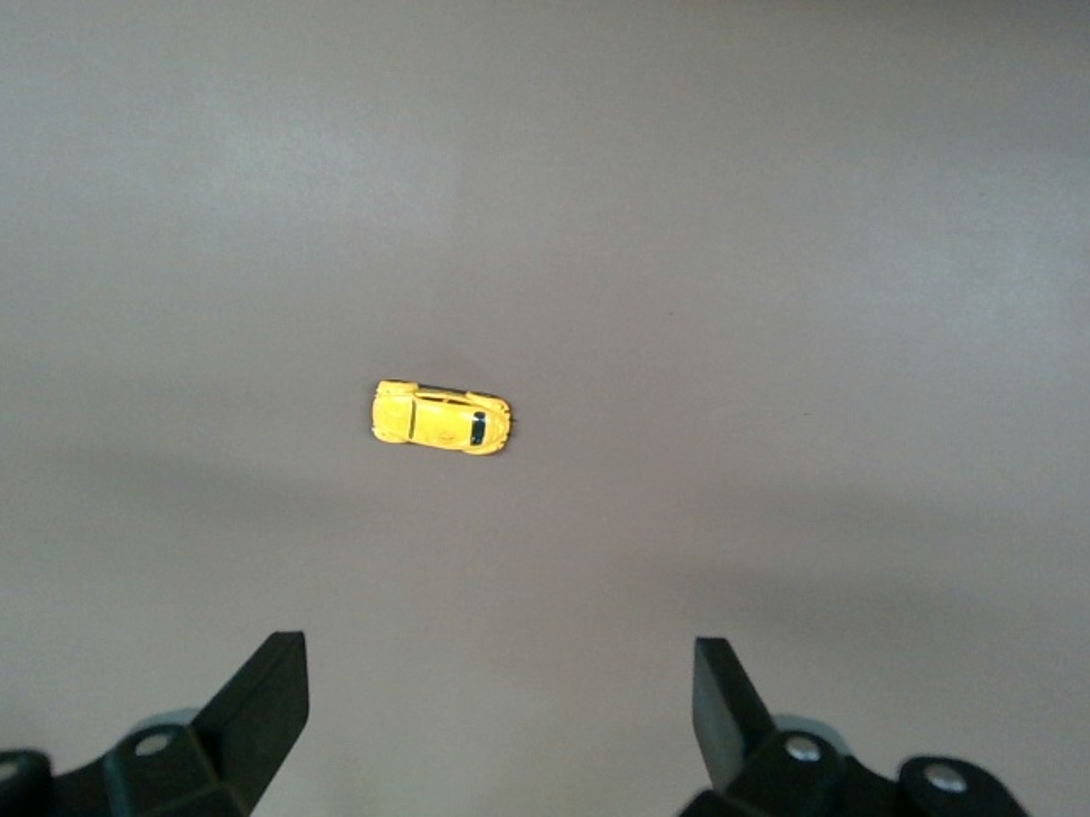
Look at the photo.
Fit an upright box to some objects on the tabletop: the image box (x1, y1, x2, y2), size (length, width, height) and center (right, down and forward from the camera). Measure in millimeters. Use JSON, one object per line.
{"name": "yellow toy car", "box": [373, 380, 513, 454], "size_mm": [102, 46, 38], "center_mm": [-77, 6, 506]}

